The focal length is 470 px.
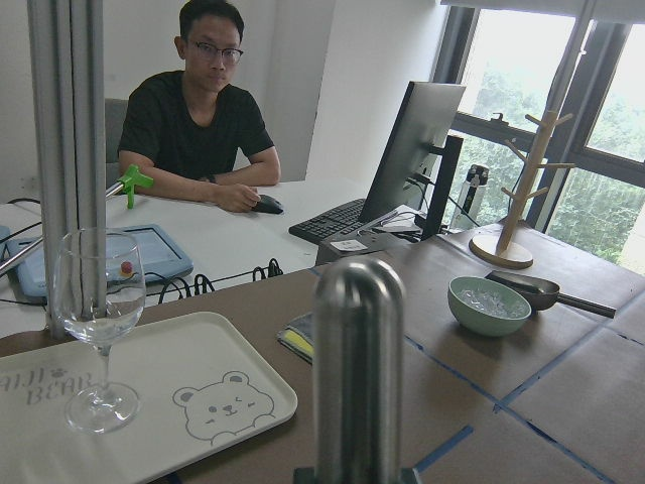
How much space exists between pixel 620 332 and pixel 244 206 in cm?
103.7

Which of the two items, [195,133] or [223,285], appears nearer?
[223,285]

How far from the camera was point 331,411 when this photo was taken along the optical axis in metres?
0.106

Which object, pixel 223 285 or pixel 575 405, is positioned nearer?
pixel 575 405

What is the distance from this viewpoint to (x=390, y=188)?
1140 mm

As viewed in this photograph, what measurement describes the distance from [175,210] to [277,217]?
0.312m

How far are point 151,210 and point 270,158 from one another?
0.483m

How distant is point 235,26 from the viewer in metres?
1.366

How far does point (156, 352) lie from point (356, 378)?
0.594 meters

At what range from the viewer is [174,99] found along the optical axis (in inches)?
56.93

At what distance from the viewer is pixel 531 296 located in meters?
0.933

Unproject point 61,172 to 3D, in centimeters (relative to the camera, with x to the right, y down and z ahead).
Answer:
(-28.0, -7.7, 50.3)

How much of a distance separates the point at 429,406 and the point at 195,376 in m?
0.313

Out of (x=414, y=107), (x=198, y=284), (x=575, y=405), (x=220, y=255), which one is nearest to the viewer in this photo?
(x=575, y=405)

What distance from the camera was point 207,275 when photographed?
42.06 inches

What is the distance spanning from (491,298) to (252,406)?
53.6 centimetres

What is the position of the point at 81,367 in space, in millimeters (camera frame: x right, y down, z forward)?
(-301, 153, 582)

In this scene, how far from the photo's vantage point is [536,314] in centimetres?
95.8

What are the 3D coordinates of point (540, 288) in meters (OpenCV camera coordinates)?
(0.439, 0.089, 0.945)

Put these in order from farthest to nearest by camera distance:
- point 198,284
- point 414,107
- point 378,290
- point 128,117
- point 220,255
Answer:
point 128,117 → point 220,255 → point 414,107 → point 198,284 → point 378,290

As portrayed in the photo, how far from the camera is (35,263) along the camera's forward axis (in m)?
0.902

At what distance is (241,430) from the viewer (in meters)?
0.533

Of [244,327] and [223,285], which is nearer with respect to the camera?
[244,327]
